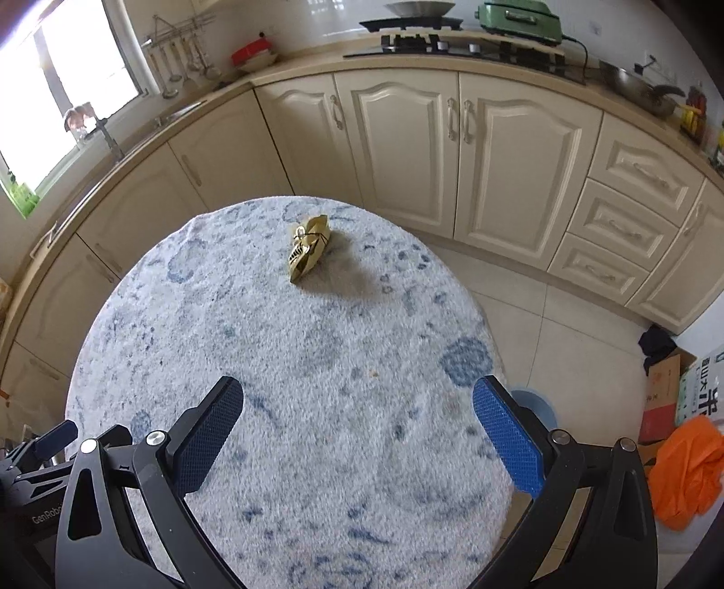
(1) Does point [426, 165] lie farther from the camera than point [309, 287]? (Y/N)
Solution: Y
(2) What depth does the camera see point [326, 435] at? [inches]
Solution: 6.9
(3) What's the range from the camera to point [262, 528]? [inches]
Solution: 5.5
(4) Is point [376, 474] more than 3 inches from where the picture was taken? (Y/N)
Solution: Y
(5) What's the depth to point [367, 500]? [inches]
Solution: 5.7
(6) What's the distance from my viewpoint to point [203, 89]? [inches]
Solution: 41.4
